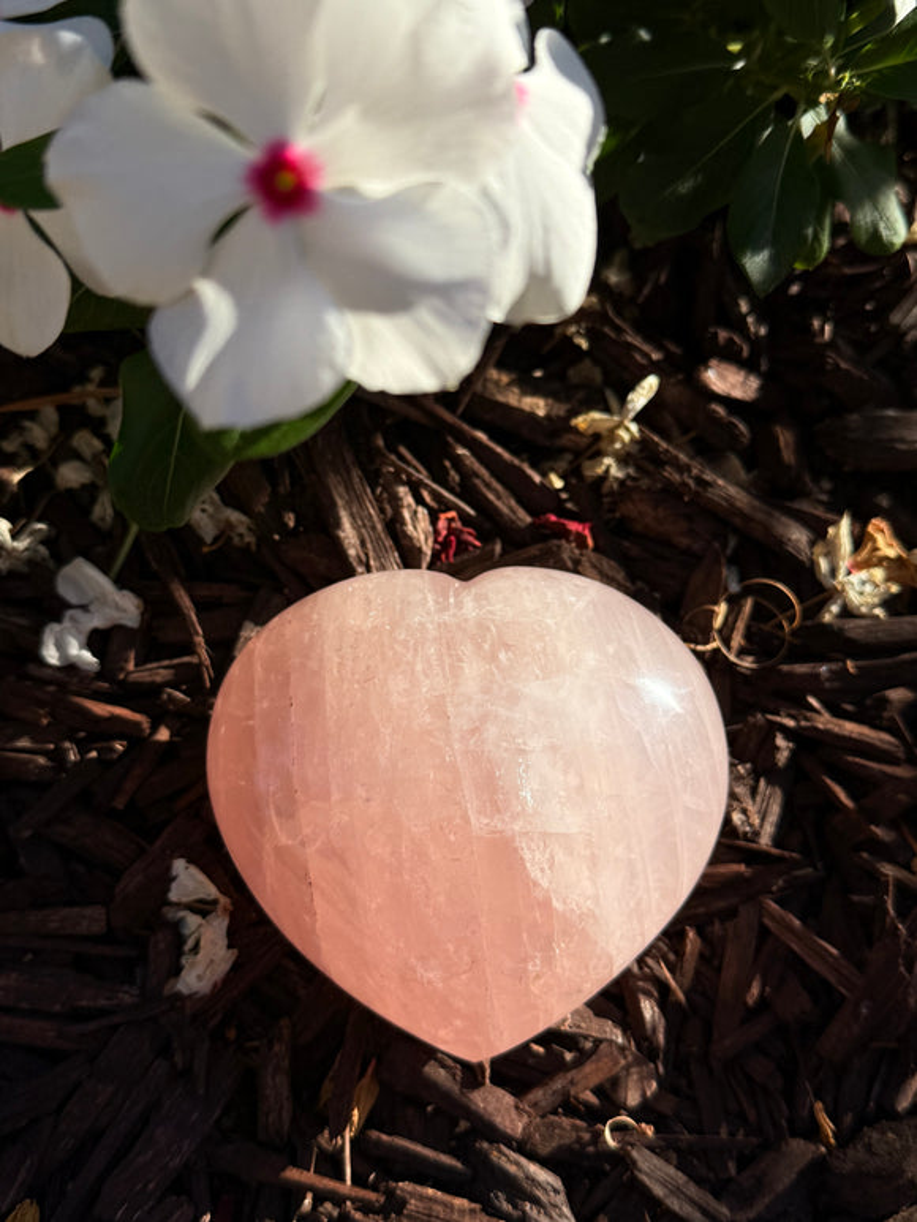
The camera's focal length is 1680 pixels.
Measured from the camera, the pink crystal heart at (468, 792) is 9.1 inches away.
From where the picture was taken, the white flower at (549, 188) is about 6.6 inches away.
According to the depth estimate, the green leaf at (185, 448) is 7.5 inches from the camera.
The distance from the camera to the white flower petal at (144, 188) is 6.0 inches.
